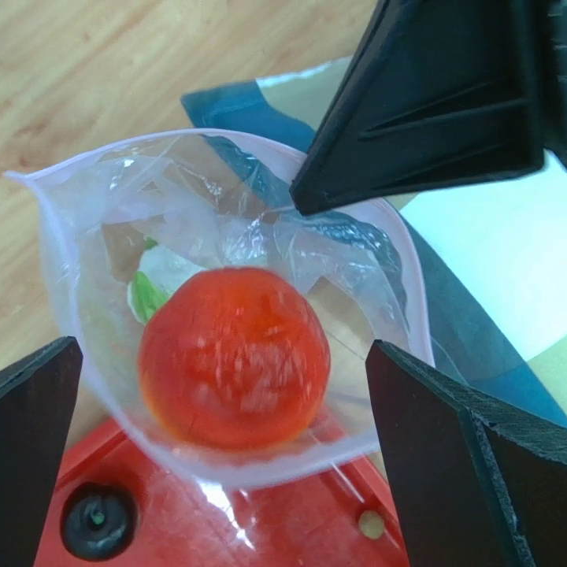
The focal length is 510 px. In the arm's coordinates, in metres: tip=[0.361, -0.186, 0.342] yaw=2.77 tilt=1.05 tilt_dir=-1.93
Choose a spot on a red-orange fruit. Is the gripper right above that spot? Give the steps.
Red-orange fruit: at (236, 356)
Going straight down, the gripper lands at: (224, 356)
Error right in the image ~ 0.004 m
Error up in the image ~ -0.001 m
Image right, in the arm's axes = (cos(yaw), sin(yaw)) = (cos(2.77), sin(2.77)) = (-0.932, 0.363)
Image up, in the arm's axes = (-sin(yaw), cos(yaw)) = (-0.363, -0.932)
Move = error right * image right + error up * image up = 0.004 * (-0.932, 0.363) + (-0.001) * (-0.363, -0.932) = (-0.003, 0.002) m
Target = tip + move = (0.361, -0.186) + (-0.003, 0.002) = (0.358, -0.184) m
Length of the move = sqrt((-0.003)**2 + 0.002**2) = 0.004 m
Lined up (within 0.02 m)? 0.004 < 0.02, so yes
